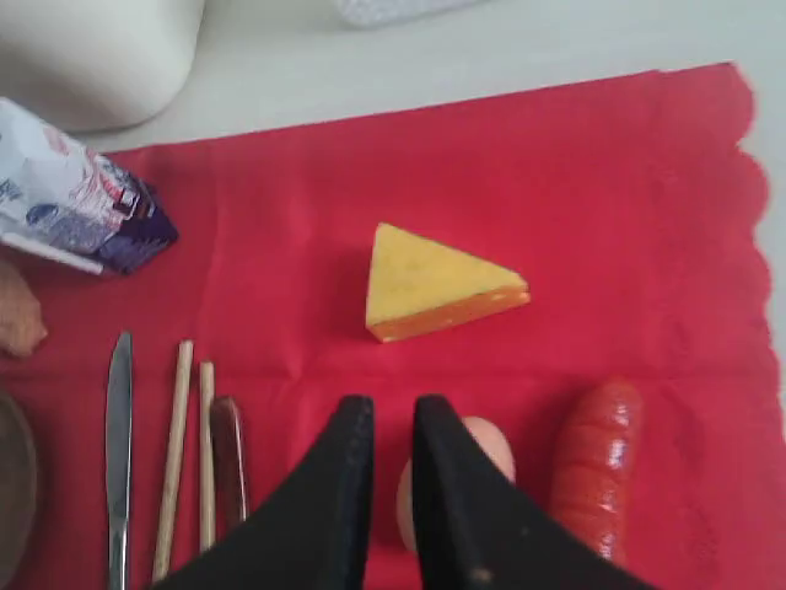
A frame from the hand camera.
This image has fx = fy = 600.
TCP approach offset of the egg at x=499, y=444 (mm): 95
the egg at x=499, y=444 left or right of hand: right
